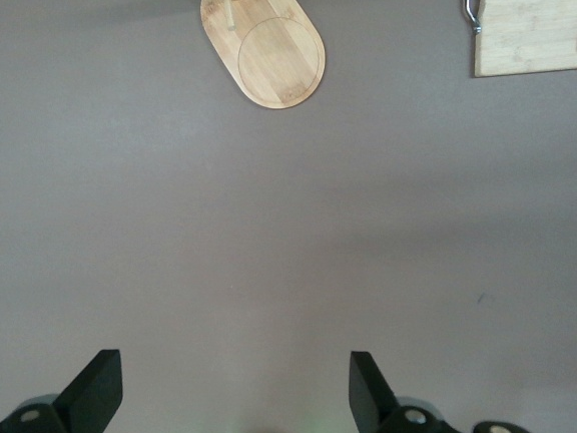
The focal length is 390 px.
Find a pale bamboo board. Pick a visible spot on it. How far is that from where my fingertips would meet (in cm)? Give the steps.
Where the fingertips would meet: at (235, 373), depth ≈ 16.4 cm
Pale bamboo board: at (272, 54), depth ≈ 57.4 cm
Ahead = object depth - fingertip depth = 57.4 - 16.4 = 41.0 cm
Right of the fingertips ≈ 3.0 cm
Down from the fingertips ≈ -31.8 cm
Straight-line distance = sqrt(ahead^2 + right^2 + down^2) = sqrt(41.0^2 + 3.0^2 + (-31.8)^2) = 52.0 cm
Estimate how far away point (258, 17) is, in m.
0.564
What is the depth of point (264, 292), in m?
0.659
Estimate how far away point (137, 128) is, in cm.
61.4
